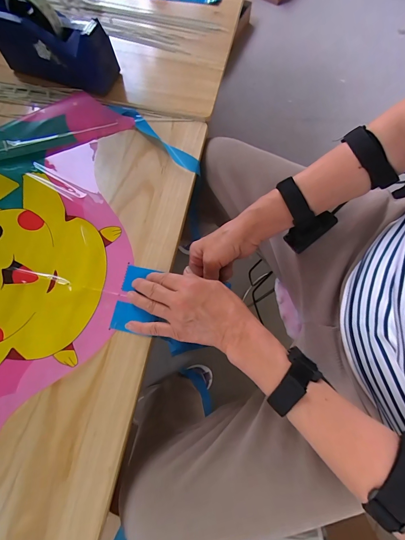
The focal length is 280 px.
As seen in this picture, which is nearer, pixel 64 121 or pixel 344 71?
pixel 64 121

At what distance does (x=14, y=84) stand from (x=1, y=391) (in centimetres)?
53.5

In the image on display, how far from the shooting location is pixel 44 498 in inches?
13.37

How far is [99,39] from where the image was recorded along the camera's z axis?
16.84 inches

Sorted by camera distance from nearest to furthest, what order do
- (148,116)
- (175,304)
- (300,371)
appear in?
(300,371) < (175,304) < (148,116)

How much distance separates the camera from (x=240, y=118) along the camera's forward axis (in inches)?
43.88

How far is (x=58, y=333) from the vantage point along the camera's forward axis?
0.390 metres

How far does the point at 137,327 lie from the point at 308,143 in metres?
1.147

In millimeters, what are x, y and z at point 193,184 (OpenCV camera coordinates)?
(-16, -144, 459)

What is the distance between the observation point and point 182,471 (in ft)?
1.174

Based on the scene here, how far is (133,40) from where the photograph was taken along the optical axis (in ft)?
1.747

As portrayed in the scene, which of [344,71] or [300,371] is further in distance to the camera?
[344,71]

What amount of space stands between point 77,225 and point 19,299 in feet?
0.450

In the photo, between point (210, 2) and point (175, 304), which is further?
point (210, 2)

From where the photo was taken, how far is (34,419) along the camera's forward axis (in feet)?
1.174

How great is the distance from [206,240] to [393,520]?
317 mm

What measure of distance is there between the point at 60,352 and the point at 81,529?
20.1 centimetres

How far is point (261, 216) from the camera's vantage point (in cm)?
35.9

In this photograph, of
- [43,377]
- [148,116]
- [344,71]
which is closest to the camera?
[43,377]

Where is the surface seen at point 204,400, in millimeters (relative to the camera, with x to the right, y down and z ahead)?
(5, 335, 741)

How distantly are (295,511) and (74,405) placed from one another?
0.290 meters

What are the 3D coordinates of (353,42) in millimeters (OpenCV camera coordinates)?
(654, -991, 1191)

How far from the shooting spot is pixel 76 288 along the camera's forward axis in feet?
1.323
